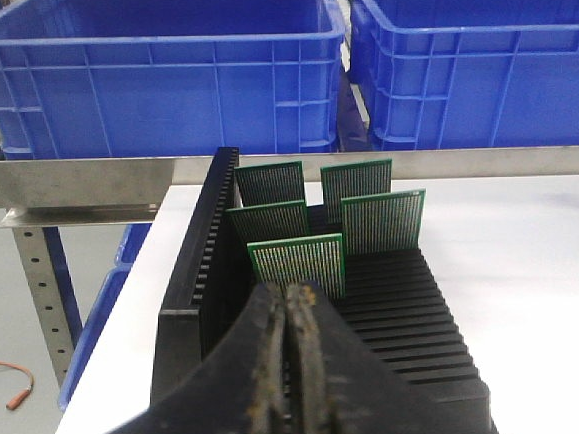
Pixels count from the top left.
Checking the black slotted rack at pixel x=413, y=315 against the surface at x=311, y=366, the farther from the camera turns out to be the black slotted rack at pixel x=413, y=315.
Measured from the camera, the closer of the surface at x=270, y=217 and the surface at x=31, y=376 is the surface at x=270, y=217.
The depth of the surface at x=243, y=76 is 52.9 cm.
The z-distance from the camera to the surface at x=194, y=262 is 26.8 cm.
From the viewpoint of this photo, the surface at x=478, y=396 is 27.5 cm away.
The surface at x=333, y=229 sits 42.0 cm from the camera.
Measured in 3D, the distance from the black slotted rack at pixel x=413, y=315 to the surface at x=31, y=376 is 128.2 cm.
